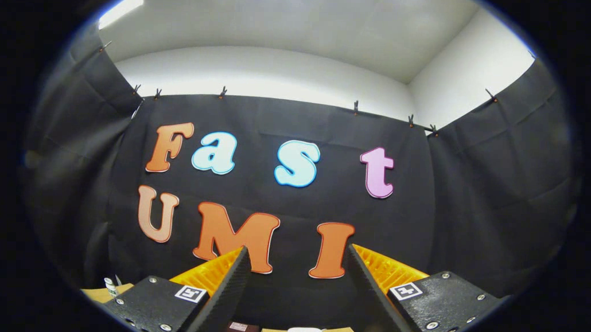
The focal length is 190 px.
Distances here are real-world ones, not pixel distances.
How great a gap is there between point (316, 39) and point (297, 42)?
0.676 feet

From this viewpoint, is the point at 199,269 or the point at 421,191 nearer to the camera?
the point at 199,269

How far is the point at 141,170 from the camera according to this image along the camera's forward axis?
2.444 feet

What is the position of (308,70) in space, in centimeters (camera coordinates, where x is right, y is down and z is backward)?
(12.8, -106.2, -160.7)

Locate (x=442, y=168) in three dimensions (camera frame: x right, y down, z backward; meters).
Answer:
(0.746, 0.007, -0.742)

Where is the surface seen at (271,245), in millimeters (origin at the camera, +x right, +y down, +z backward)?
(-88, 336, -631)

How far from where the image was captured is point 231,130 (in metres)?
0.815

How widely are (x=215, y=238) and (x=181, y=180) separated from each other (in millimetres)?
330

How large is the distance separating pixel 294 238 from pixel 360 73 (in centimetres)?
193.9

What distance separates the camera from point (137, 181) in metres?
0.721

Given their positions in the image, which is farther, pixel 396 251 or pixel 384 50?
pixel 384 50

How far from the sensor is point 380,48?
1.444 meters

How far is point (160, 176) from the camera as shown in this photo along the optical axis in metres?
0.734

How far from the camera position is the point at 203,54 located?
5.055ft

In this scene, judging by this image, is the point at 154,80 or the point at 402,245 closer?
the point at 402,245

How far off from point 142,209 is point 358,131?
3.733 feet

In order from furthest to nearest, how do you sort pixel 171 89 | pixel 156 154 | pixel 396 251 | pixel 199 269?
pixel 171 89, pixel 156 154, pixel 396 251, pixel 199 269

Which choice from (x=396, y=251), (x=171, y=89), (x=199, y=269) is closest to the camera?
(x=199, y=269)

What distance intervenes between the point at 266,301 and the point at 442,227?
0.852 meters

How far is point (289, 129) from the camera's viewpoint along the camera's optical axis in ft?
2.681

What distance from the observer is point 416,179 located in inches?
29.30

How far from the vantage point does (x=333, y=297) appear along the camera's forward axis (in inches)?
21.78

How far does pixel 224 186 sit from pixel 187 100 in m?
0.652
